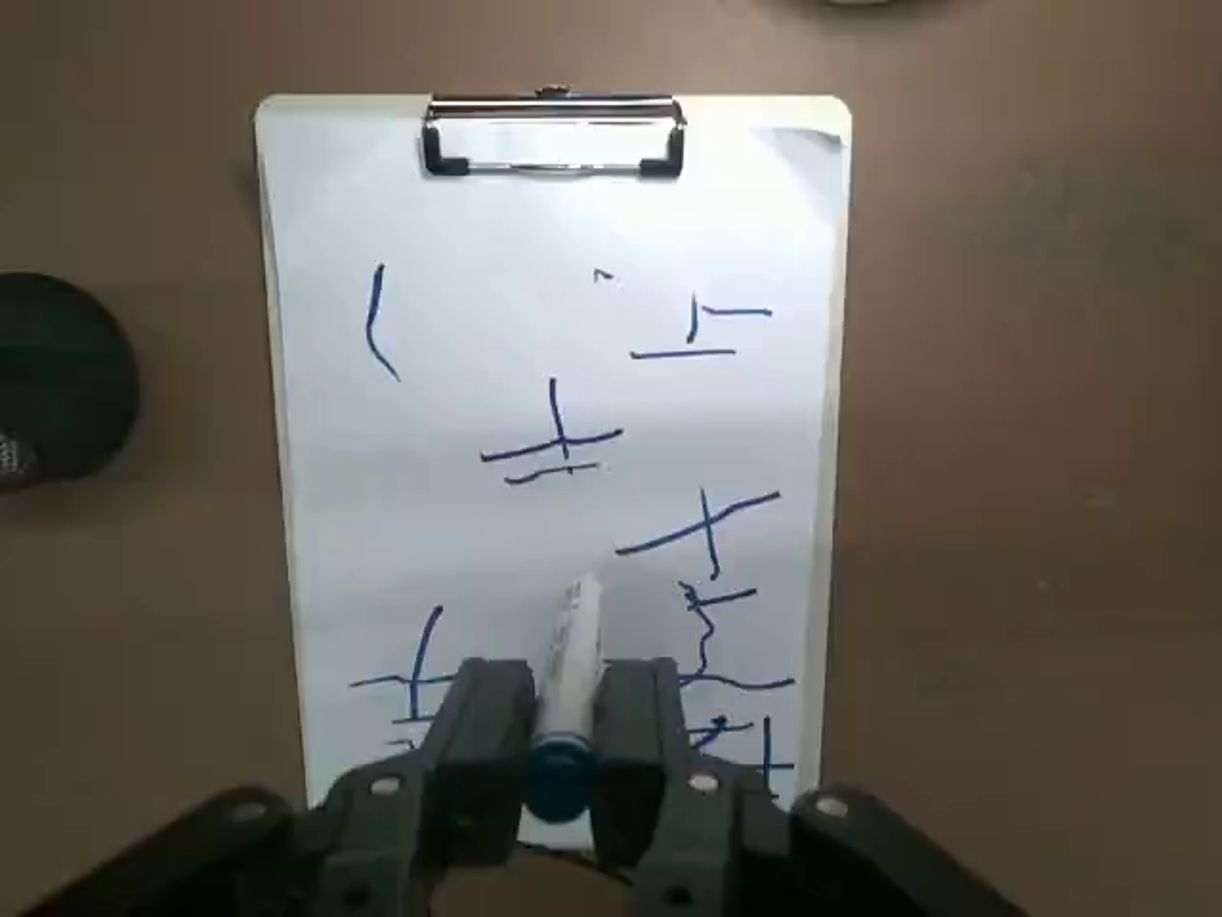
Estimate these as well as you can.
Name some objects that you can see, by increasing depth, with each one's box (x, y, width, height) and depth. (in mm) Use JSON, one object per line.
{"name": "black round object", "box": [0, 273, 139, 218], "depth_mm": 262}
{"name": "white paper sheet", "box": [258, 99, 590, 703], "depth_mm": 290}

